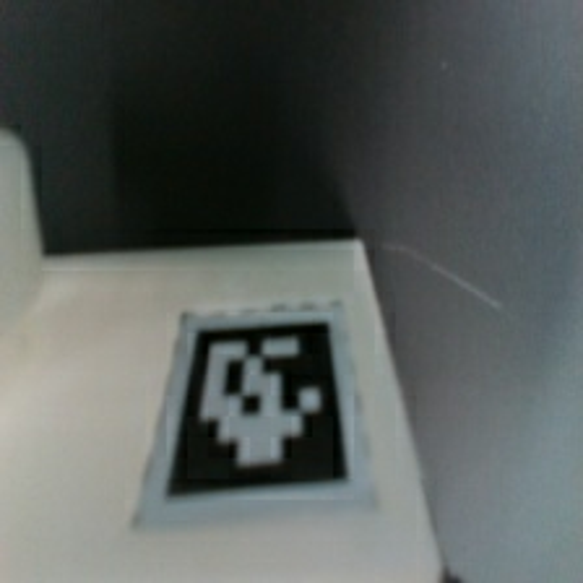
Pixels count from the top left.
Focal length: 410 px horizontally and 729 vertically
<question>Pixel (134,92) or pixel (469,467), farther from camera?</question>
<answer>pixel (469,467)</answer>
<question>Pixel (501,553) or pixel (337,115), farther from camera?</question>
<answer>pixel (501,553)</answer>
<question>Let me know the depth of pixel (308,121).</question>
<answer>~7.1 cm</answer>
<question>Looking at this photo, what's the depth of pixel (459,324)?</question>
<answer>~8.2 cm</answer>
<question>If I'm looking through this camera, how far away is pixel (524,339)?</question>
<answer>~8.4 cm</answer>
